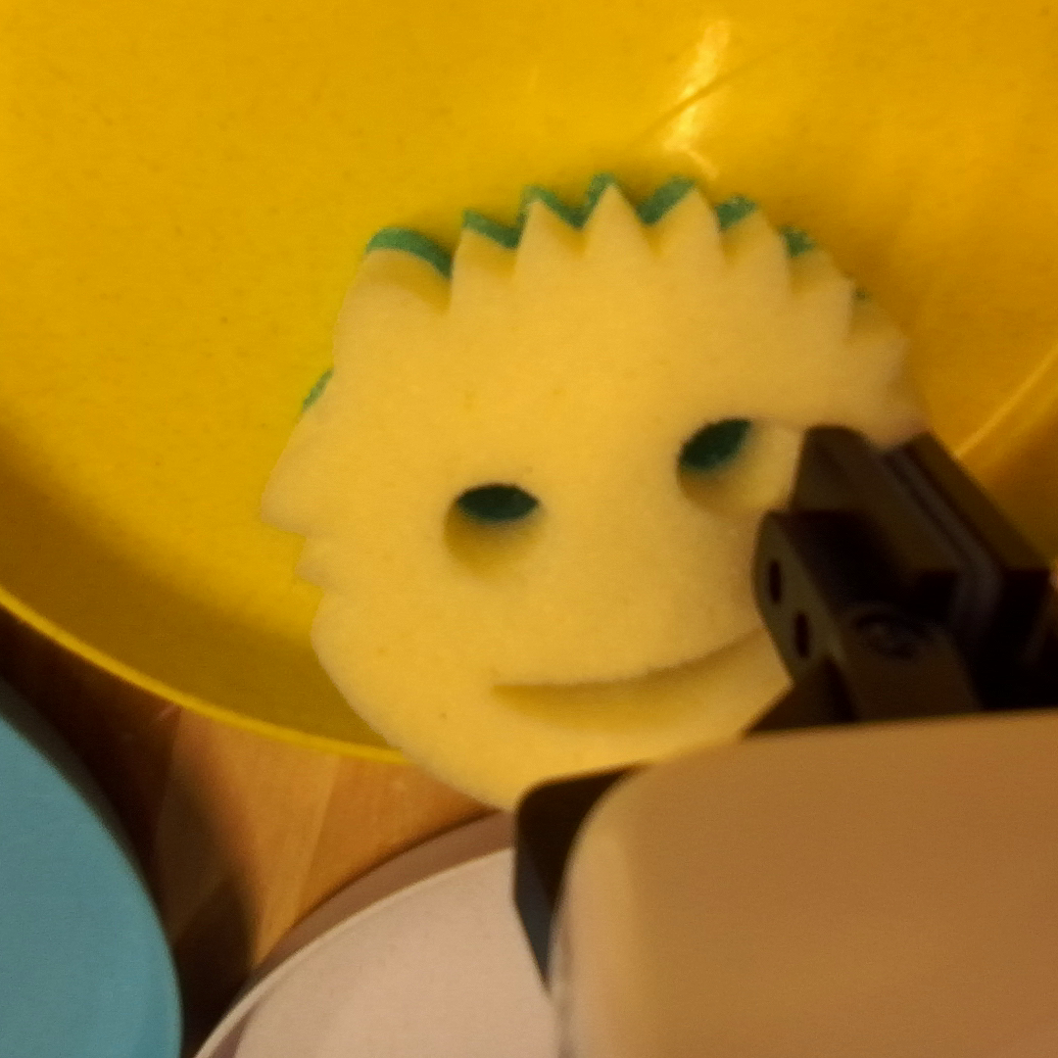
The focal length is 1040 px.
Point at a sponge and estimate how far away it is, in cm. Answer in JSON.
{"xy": [571, 411], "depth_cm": 14.9}
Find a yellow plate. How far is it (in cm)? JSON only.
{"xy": [102, 294], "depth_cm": 17.2}
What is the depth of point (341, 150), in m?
0.165
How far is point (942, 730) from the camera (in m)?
0.079
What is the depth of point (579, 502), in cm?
15.5
